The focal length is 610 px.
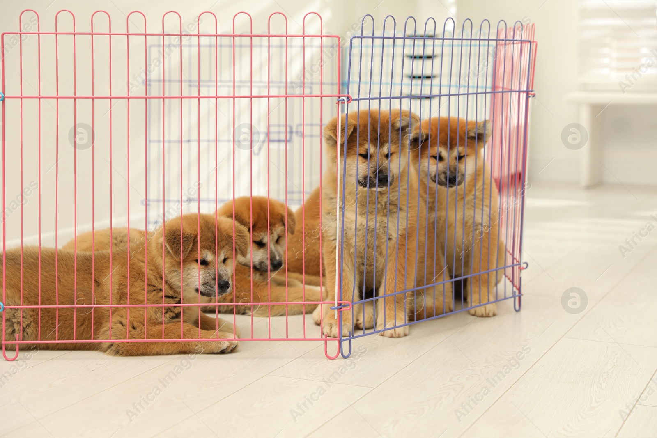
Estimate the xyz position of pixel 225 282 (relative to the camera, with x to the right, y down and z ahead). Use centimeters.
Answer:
(-39, 24, 229)

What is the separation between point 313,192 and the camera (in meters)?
3.26

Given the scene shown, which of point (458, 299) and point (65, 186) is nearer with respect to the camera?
point (458, 299)

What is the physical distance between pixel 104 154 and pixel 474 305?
8.03 ft

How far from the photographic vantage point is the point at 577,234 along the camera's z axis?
4.37 metres

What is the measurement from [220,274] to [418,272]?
882 mm

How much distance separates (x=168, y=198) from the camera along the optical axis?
179 inches

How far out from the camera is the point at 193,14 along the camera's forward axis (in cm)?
430

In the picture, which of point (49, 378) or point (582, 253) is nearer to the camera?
point (49, 378)

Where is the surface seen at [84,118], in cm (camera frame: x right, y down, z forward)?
(-148, -61, 368)

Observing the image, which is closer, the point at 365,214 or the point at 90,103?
the point at 365,214

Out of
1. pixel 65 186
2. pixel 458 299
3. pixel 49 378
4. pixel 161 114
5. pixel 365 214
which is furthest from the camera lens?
pixel 161 114

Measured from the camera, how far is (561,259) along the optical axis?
3.73m

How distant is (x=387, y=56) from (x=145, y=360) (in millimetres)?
4567

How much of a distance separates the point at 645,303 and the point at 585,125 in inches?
160

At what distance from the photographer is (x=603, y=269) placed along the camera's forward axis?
351cm

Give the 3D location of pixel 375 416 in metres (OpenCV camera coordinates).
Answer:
(0.14, 0.58, 1.78)

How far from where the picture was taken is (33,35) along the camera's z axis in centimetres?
333

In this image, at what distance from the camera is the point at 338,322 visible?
2312mm

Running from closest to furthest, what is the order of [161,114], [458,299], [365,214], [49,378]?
[49,378], [365,214], [458,299], [161,114]

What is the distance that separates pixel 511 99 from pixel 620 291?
116cm

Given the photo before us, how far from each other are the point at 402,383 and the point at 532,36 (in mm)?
1721

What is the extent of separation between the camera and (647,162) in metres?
6.62
